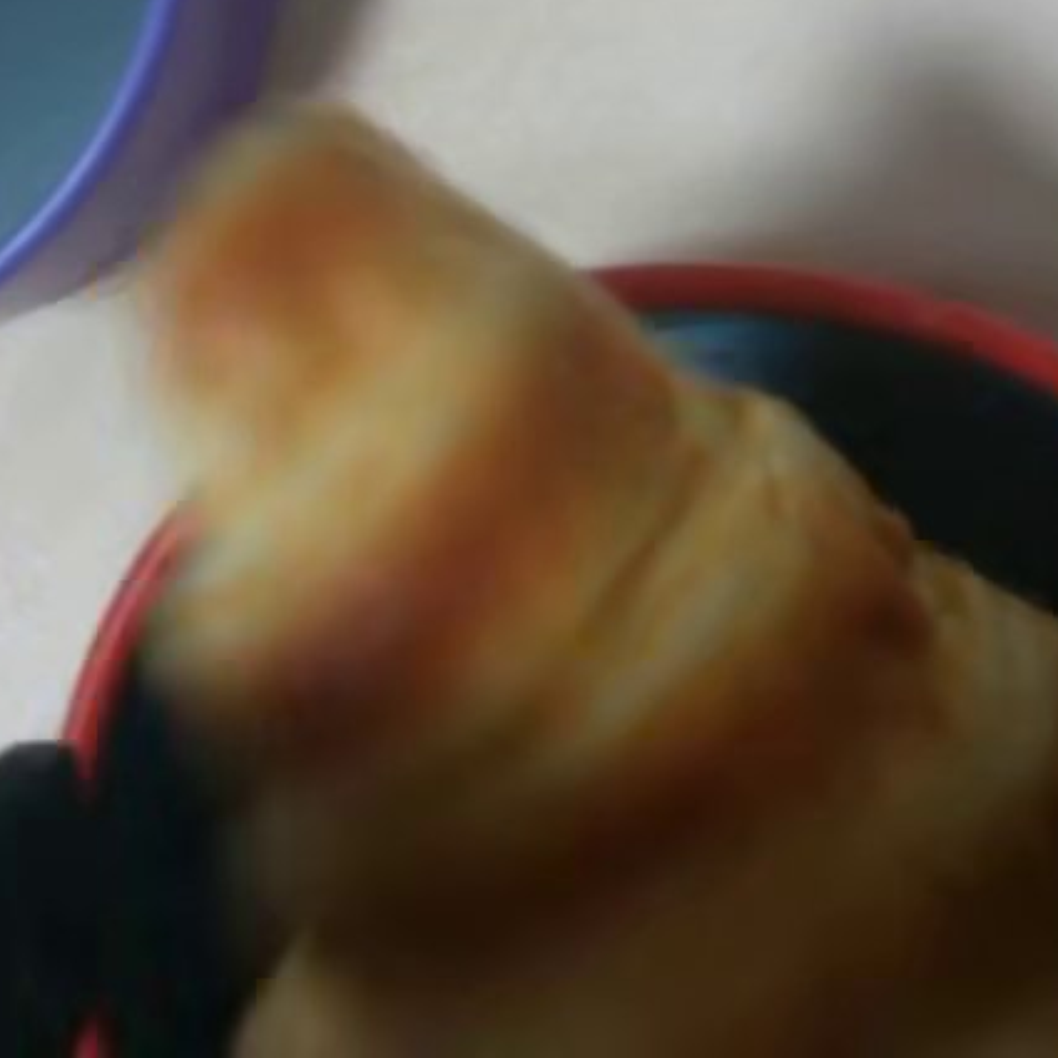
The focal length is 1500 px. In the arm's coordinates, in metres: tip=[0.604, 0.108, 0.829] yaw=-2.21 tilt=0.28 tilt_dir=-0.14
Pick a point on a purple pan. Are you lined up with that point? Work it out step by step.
Purple pan: at (190, 88)
Spot straight below the gripper: (629, 837)
Offset right in the image ~ -0.065 m
Offset up in the image ~ 0.067 m
Image right, in the arm's axes = (cos(yaw), sin(yaw)) = (cos(-2.21), sin(-2.21)) = (-0.597, -0.803)
Image up, in the arm's axes = (-sin(yaw), cos(yaw)) = (0.803, -0.597)
Move = offset right * image right + offset up * image up = -0.065 * (-0.597, -0.803) + 0.067 * (0.803, -0.597) = (0.093, 0.012) m
Target = tip + move = (0.604, 0.108) + (0.093, 0.012) = (0.697, 0.120) m
Length of the move = sqrt(0.093**2 + 0.012**2) = 0.094 m
Lined up (within 0.02 m)? 0.094 >= 0.02, so no
